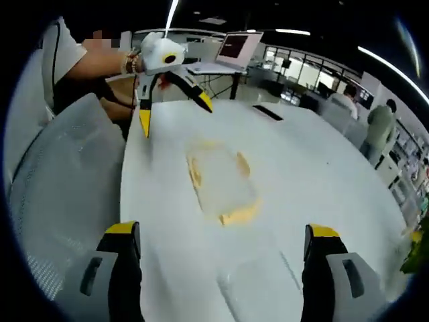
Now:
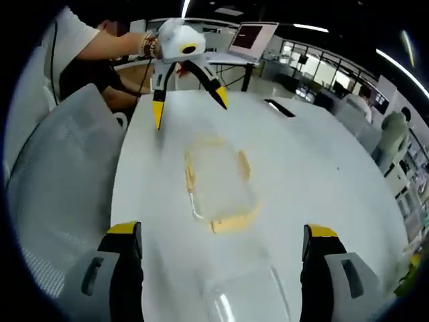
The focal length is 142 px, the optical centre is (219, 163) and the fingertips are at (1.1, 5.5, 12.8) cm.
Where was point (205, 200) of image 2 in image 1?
[211, 198]
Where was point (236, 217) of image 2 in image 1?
[242, 211]
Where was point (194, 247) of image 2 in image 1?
[206, 240]
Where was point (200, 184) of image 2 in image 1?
[206, 183]
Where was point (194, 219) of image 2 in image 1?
[203, 214]
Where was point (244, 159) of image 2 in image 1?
[243, 160]
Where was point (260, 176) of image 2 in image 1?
[259, 175]
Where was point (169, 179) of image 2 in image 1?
[174, 181]
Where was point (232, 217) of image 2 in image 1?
[238, 211]
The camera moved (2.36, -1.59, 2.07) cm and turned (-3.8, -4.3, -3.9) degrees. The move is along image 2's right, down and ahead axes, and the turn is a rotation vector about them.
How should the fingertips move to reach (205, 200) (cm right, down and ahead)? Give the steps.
Match in image 1: (211, 198)
Lens distortion: small
With the camera's turn undone = (211, 198) rotated by (3.8, 4.3, 3.9) degrees = (220, 188)
Shift in x = 220 - 205 = 15 px
Pixels from centre = 220 - 219 = 1 px
Depth = (focal length × move right - pixels from centre × move ahead) / shift = (142 × 2.36 - 1 × 2.07) / 15 = (335.12 - 2.07) / 15 = 333.05 / 15 = 22.2 cm
Right of the camera ≈ -2.3 cm
Down from the camera ≈ 6.0 cm
Offset = (right, down, depth) - fingertips = (-2.3, 6.0, 22.2) - (1.1, 5.5, 12.8) = (-3.4, 0.5, 9.4) cm
Between the fingers? no
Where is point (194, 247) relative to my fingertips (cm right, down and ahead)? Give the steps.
Match in image 1: (206, 240)
Lens distortion: large, but it has little effect on this depth
With the camera's turn undone = (206, 240) rotated by (3.8, 4.3, 3.9) degrees = (212, 227)
Shift in y = 227 - 247 = -20 px
Pixels from centre = 227 - 163 = 64 px
Depth = (focal length × move down - pixels from centre × move ahead) / shift = (142 × (-1.59) - 64 × 2.07) / (-20) = (-225.78 - 132.48) / (-20) = -358.26 / (-20) = 17.9 cm
Right of the camera ≈ -3.7 cm
Down from the camera ≈ 12.3 cm
Offset = (right, down, depth) - fingertips = (-3.7, 12.3, 17.9) - (1.1, 5.5, 12.8) = (-4.8, 6.8, 5.1) cm
Between the fingers? no
